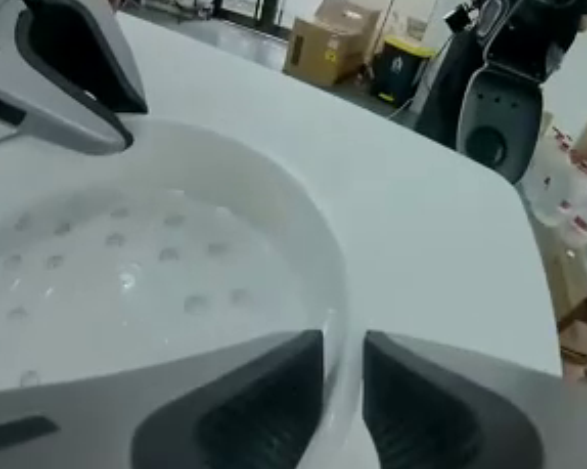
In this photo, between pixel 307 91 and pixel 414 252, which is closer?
pixel 414 252

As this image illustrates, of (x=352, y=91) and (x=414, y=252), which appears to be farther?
(x=352, y=91)

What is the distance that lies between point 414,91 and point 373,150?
2.414 metres

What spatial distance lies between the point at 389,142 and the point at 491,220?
5.72 inches

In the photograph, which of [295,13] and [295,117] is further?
[295,13]

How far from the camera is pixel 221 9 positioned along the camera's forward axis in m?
3.170

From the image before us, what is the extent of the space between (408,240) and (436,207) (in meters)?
0.070

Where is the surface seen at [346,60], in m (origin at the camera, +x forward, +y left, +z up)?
(2.264, -0.408, 1.436)

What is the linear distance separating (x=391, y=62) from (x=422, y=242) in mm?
2472

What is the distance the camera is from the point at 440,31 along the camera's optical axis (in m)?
2.153

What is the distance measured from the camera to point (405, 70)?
6.953ft

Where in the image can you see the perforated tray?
[103,259]

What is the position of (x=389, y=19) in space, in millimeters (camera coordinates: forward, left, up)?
(2387, -863, 2038)

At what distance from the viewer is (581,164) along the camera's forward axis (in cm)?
156.1

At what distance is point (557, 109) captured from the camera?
1.918 m

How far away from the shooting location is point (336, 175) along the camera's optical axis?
28.8 centimetres

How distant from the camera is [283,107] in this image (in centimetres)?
35.3

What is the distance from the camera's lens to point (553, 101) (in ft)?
6.237
